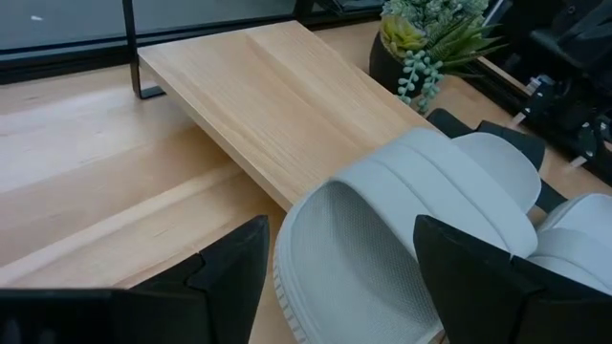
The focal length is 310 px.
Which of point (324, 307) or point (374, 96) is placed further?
point (374, 96)

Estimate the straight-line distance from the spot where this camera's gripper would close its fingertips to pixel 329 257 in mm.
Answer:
70

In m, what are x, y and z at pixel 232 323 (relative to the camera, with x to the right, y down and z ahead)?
(-0.018, 0.034, 0.071)

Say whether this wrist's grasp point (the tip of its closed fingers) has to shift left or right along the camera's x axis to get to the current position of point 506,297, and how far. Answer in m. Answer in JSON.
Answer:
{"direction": "right", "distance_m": 0.028}

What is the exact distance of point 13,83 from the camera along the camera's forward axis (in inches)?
9.65

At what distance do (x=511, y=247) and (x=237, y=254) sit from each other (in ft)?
0.504

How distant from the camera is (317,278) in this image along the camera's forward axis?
0.166 m

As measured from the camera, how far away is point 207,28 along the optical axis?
349 mm

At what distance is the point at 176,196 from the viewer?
231 millimetres

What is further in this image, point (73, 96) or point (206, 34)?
point (206, 34)

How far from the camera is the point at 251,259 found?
0.081 m

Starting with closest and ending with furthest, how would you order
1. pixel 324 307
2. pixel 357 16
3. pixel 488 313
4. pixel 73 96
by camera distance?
pixel 488 313 → pixel 324 307 → pixel 73 96 → pixel 357 16

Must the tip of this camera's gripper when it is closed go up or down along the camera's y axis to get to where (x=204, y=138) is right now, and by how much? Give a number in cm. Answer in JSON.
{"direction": "up", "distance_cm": 5.2}

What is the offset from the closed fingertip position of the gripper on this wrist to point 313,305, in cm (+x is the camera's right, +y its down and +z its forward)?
(-0.8, 4.6, 4.6)

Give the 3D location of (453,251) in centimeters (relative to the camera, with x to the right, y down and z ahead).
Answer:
(3.6, 1.9, 7.8)

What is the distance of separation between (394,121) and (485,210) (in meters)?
0.163

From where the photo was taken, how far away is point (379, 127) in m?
0.299

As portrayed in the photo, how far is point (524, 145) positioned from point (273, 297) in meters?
0.304

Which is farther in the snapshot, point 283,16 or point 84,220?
point 283,16

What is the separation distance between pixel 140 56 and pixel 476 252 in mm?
275

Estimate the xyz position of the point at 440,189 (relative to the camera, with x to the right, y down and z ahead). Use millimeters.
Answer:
(72, 8, 169)

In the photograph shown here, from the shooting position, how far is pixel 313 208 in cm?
17.9

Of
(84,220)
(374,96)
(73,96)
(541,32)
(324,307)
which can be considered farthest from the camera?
(541,32)

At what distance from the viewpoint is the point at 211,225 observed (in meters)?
0.226

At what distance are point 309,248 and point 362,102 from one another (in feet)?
0.632

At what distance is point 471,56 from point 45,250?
0.443 meters

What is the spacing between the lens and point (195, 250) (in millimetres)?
211
